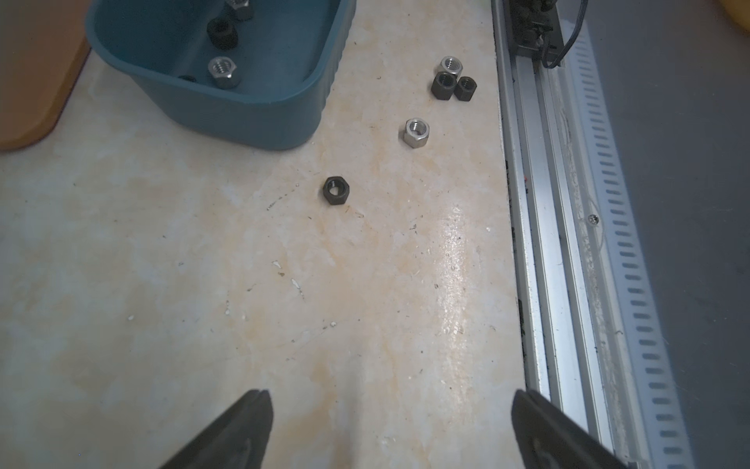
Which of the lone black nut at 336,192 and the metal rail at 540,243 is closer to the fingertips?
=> the lone black nut
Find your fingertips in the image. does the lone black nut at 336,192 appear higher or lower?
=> higher
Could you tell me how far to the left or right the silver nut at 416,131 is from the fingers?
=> 33 mm right
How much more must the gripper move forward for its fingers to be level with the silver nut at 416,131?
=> 221 mm
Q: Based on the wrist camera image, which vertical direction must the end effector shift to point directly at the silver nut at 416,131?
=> up
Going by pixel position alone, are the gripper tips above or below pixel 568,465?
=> above
